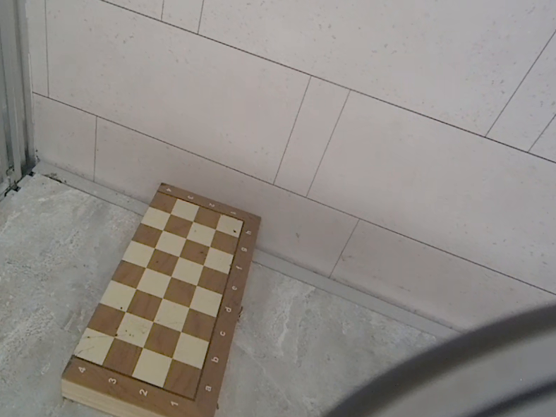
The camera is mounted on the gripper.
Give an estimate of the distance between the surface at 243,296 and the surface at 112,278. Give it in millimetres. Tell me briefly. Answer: The Euclidean distance from the surface at 243,296 to the surface at 112,278 measures 137 millimetres.
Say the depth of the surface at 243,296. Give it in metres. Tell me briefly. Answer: The depth of the surface at 243,296 is 0.486 metres.
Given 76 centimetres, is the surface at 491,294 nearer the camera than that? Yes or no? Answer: yes
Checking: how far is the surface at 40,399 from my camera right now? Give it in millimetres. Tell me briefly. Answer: The depth of the surface at 40,399 is 353 millimetres.
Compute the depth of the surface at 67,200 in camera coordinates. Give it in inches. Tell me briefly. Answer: The camera is separated from the surface at 67,200 by 19.7 inches.
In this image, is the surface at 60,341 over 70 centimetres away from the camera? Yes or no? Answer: no
